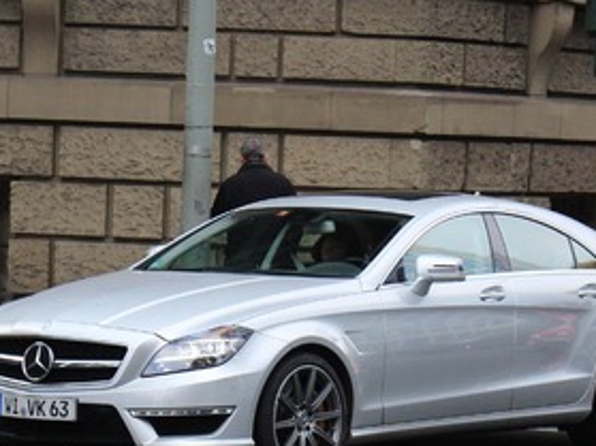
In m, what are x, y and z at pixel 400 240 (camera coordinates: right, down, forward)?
(0.51, 0.08, 11.79)

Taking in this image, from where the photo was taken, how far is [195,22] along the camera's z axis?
51.7 feet

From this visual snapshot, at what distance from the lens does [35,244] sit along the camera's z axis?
19047mm

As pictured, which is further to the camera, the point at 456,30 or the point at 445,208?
the point at 456,30

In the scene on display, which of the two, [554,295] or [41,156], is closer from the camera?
[554,295]

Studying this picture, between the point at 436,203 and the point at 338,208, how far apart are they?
1.66ft

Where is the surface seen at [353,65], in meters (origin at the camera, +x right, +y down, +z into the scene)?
(0.44, -1.25, 18.79)

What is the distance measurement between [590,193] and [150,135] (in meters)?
4.14

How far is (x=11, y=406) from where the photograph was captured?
10.9m

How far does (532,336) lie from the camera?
1225cm

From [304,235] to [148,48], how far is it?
23.5 ft

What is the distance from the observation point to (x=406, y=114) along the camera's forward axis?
18699 millimetres

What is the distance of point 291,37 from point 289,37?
17 millimetres

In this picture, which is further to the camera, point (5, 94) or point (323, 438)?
point (5, 94)

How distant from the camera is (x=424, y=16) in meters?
18.7

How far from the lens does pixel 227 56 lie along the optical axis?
18913mm

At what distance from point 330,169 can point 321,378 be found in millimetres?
7849

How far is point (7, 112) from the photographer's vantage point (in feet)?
62.2

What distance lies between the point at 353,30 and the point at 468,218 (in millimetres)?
6660

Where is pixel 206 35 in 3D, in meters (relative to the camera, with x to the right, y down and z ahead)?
(-0.61, -1.24, 15.76)

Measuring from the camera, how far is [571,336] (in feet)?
41.0
